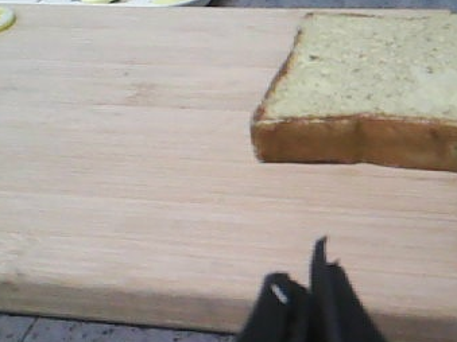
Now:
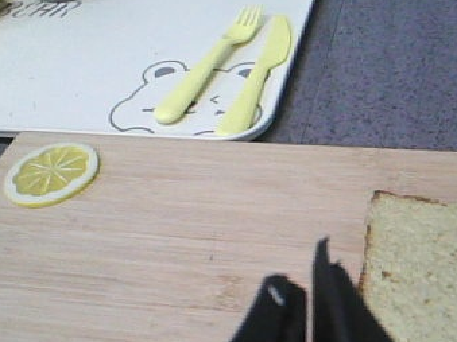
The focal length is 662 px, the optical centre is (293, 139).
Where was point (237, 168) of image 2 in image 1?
[165, 21]
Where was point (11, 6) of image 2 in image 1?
out of view
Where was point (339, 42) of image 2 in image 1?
out of view
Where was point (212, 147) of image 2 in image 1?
[137, 10]
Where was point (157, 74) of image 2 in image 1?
out of view
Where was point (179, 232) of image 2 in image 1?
[94, 58]
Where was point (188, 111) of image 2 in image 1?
out of view
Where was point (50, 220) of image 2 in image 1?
out of view
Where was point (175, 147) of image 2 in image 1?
[100, 9]
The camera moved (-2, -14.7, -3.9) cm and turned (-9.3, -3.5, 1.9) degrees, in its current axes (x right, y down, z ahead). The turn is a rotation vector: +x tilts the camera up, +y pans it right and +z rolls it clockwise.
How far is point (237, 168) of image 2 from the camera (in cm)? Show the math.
Same point in image 1: (165, 21)
Lens distortion: small
Corrected for the turn = (165, 21) rotated by (9.3, 3.5, -1.9) degrees = (196, -88)
Disparity in y = -88 − 168 = -256 px
Pixels from centre = -88 − 139 = -227 px
Depth = (focal length × move down − pixels from centre × move ahead) / disparity = (662 × (-14.7) − (-227) × (-3.9)) / (-256) = (-9731.4 − 885.3) / (-256) = -10616.7 / (-256) = 41.5 cm
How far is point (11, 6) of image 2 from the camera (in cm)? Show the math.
Same point in image 1: out of view, so can't triangulate
Depth ≈ 65.2 cm
